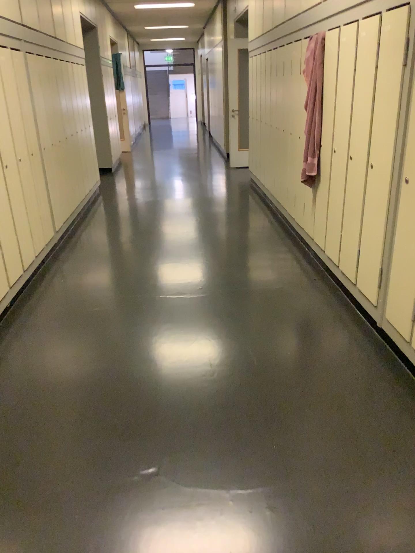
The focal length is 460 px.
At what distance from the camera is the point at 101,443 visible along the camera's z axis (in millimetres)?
2025

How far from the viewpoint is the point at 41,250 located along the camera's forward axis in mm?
3957

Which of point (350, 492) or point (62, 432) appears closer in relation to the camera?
point (350, 492)

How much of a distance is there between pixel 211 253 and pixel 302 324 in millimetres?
1525

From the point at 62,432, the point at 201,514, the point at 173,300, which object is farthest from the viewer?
the point at 173,300

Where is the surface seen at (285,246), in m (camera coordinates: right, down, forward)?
(0.74, -0.23, 4.34)

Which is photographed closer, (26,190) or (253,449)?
(253,449)

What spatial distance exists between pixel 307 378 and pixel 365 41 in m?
1.93

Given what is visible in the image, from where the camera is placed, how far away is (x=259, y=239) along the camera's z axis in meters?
4.53

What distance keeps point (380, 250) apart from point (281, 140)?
8.48ft

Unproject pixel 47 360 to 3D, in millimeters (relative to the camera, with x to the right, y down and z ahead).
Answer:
(-916, 520, 2650)

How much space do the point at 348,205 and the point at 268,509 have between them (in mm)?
1989

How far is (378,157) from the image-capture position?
2.50 metres

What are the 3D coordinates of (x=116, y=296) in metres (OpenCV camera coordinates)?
(-0.67, 0.19, 3.44)

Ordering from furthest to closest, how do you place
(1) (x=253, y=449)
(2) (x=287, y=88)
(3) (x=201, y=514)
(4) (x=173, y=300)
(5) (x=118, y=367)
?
1. (2) (x=287, y=88)
2. (4) (x=173, y=300)
3. (5) (x=118, y=367)
4. (1) (x=253, y=449)
5. (3) (x=201, y=514)

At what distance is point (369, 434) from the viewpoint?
6.59 ft

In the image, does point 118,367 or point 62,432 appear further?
point 118,367

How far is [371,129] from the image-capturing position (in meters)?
2.58

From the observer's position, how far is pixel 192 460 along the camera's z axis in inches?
74.7

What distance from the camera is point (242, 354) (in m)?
2.64

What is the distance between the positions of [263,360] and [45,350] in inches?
51.1

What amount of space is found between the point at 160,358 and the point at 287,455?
0.98 metres

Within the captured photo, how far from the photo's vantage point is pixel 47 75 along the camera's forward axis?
4.50m
